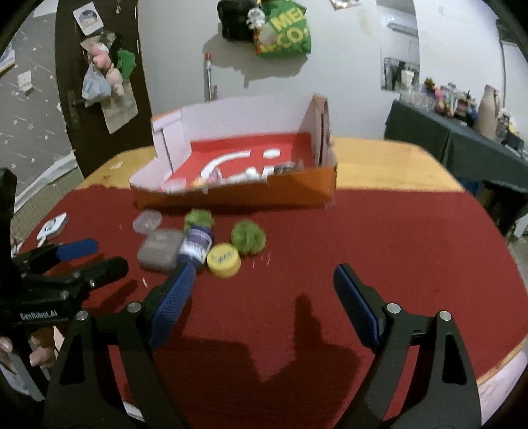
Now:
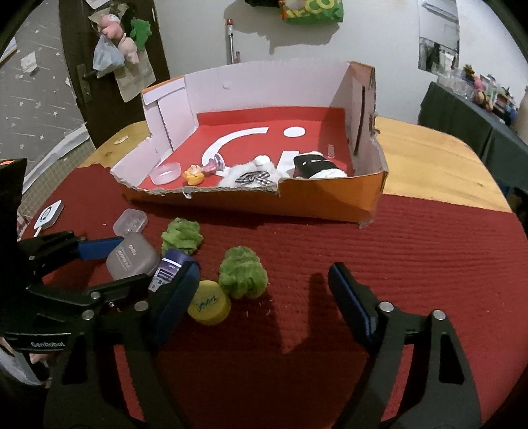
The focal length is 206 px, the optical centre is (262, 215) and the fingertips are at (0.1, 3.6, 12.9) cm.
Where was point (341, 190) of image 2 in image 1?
[308, 180]
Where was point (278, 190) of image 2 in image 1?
[267, 182]
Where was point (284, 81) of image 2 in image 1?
[262, 113]
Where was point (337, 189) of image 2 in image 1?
[306, 179]
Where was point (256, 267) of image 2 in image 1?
[258, 230]
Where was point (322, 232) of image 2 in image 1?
[299, 213]
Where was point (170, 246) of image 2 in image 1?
[192, 225]
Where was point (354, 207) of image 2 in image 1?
[318, 193]
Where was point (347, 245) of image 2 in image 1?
[317, 220]
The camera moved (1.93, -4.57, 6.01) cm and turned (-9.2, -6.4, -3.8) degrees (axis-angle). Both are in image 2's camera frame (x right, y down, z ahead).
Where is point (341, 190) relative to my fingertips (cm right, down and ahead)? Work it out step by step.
Same point in image 1: (308, 180)
Lens distortion: small
With the camera's turn undone = (308, 180) rotated by (9.2, 6.4, 3.8) degrees = (339, 147)
Shift in y = 147 - 190 = -43 px
Pixels from centre = 147 - 215 = -68 px
Depth = (focal length · move down - pixels from centre · move ahead) / shift = (206 · (-4.57) - (-68) · 6.01) / (-43) = (-941.42 - (-408.68)) / (-43) = -532.74 / (-43) = 12.4 cm
Right of the camera ≈ 5.1 cm
Down from the camera ≈ -1.6 cm
Offset = (right, down, depth) - fingertips = (5.1, -1.6, 12.4) - (0.1, 3.6, 12.9) = (5.0, -5.2, -0.5) cm
Between the fingers? no
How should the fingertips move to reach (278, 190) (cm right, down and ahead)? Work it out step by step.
Same point in image 1: (267, 182)
Lens distortion: small
With the camera's turn undone = (267, 182) rotated by (9.2, 6.4, 3.8) degrees = (294, 148)
Shift in y = 148 - 190 = -42 px
Pixels from centre = 148 - 215 = -67 px
Depth = (focal length · move down - pixels from centre · move ahead) / shift = (206 · (-4.57) - (-67) · 6.01) / (-42) = (-941.42 - (-402.67)) / (-42) = -538.75 / (-42) = 12.8 cm
Right of the camera = (x - centre x) · depth / focal length = (278 - 262) · 12.8 / 206 = 1.0 cm
Down from the camera = (y - centre y) · depth / focal length = (190 - 215) · 12.8 / 206 = -1.6 cm
Offset = (right, down, depth) - fingertips = (1.0, -1.6, 12.8) - (0.1, 3.6, 12.9) = (0.9, -5.2, -0.1) cm
Between the fingers? no
